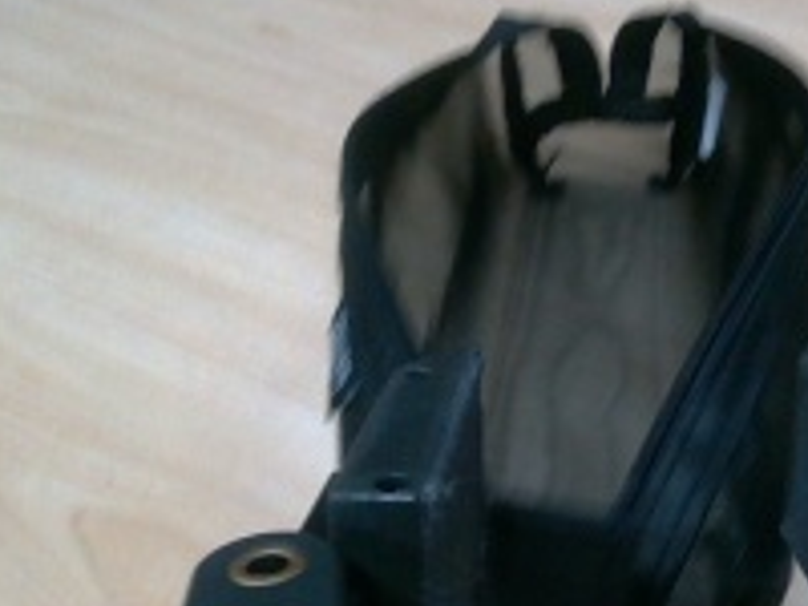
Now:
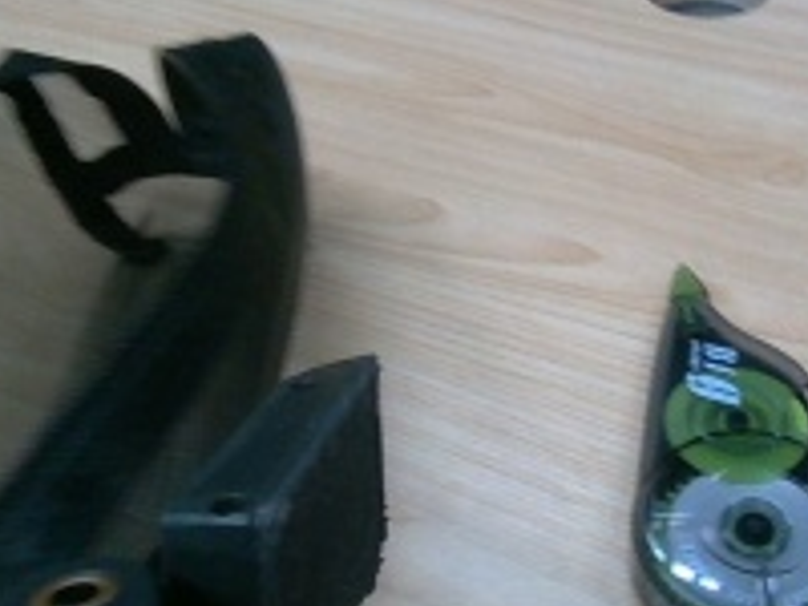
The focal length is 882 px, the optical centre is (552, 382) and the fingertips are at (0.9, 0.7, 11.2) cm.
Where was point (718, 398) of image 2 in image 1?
out of view
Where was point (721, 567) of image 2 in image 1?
out of view
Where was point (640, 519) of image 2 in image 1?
out of view
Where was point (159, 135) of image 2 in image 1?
[584, 84]
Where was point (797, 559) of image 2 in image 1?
out of view
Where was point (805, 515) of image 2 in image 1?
out of view
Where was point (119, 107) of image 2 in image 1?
[566, 60]
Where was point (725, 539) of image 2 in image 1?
out of view
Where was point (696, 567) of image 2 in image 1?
out of view
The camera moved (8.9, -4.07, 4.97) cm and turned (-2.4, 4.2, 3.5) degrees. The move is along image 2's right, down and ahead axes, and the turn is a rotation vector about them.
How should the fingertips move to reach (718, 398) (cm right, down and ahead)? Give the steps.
Match in image 1: out of view, so can't triangulate
Depth by eye ≈ 19.0 cm
Right of the camera = (x − centre x) × depth ÷ focal length = (718 − 552) × 19.0 ÷ 882 = 3.6 cm
Down from the camera = (y − centre y) × depth ÷ focal length = (398 − 382) × 19.0 ÷ 882 = 0.3 cm
Offset = (right, down, depth) − fingertips = (3.6, 0.3, 19.0) − (0.9, 0.7, 11.2) = (2.7, -0.4, 7.8) cm
Between the fingers? no
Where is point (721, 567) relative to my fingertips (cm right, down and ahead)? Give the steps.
Match in image 1: out of view, so can't triangulate
Depth by eye ≈ 16.5 cm
Right of the camera = (x − centre x) × depth ÷ focal length = (721 − 552) × 16.5 ÷ 882 = 3.2 cm
Down from the camera = (y − centre y) × depth ÷ focal length = (567 − 382) × 16.5 ÷ 882 = 3.5 cm
Offset = (right, down, depth) − fingertips = (3.2, 3.5, 16.5) − (0.9, 0.7, 11.2) = (2.3, 2.8, 5.3) cm
Between the fingers? no
